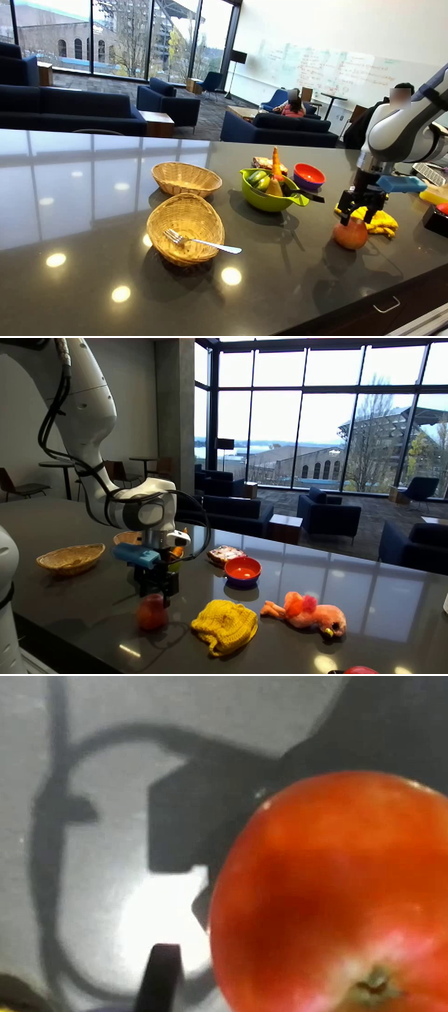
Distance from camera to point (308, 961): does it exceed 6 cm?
Yes.
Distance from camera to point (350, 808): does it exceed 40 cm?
No.
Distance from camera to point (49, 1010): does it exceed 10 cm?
Yes.
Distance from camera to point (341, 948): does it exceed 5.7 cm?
Yes.
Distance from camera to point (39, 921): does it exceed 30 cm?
No.
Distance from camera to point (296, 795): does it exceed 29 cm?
No.
